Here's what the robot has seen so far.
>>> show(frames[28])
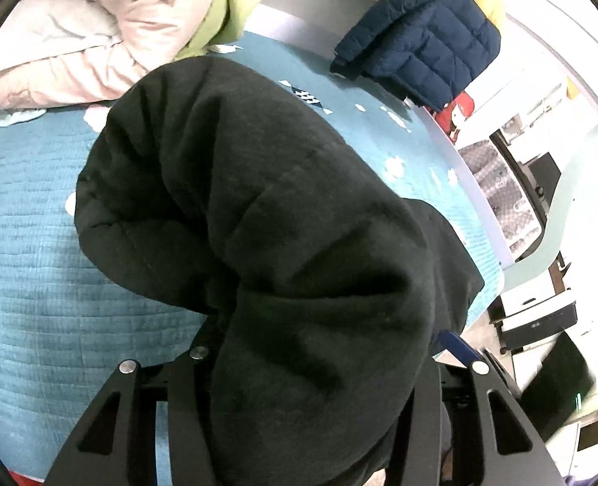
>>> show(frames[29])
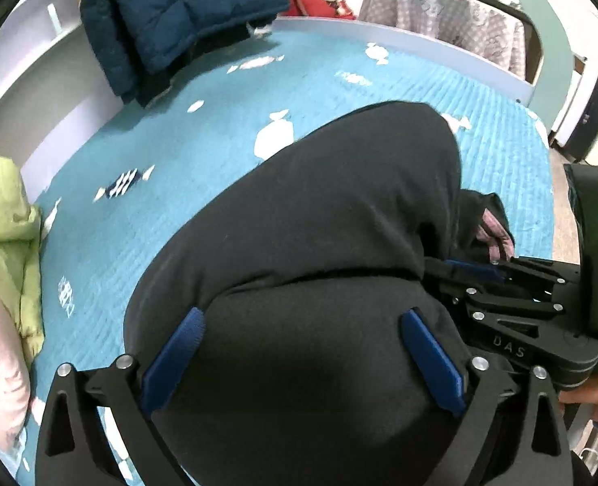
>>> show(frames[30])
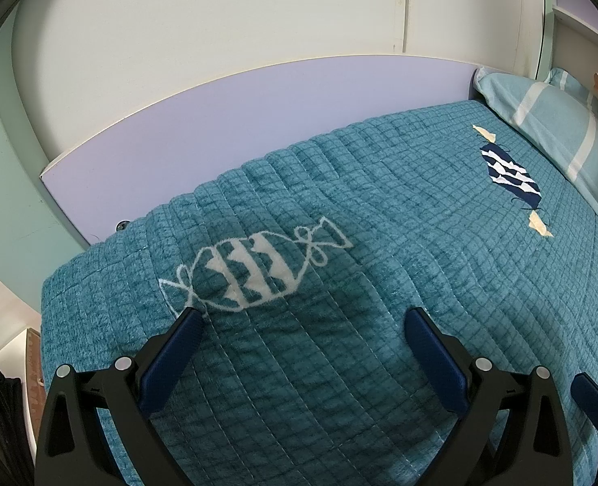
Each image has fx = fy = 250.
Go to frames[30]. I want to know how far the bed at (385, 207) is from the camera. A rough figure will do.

13 cm

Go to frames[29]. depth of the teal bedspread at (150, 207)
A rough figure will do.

32 cm

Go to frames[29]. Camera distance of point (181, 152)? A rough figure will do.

37 cm

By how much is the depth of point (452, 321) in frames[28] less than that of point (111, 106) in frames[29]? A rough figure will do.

22 cm

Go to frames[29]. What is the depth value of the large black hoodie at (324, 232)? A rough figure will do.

11 cm

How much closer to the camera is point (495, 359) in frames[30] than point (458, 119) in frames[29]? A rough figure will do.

26 cm

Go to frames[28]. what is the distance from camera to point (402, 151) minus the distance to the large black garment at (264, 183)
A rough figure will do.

69 cm

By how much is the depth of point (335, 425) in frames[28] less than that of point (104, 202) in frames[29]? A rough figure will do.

30 cm

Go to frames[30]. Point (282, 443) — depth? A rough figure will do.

6 cm

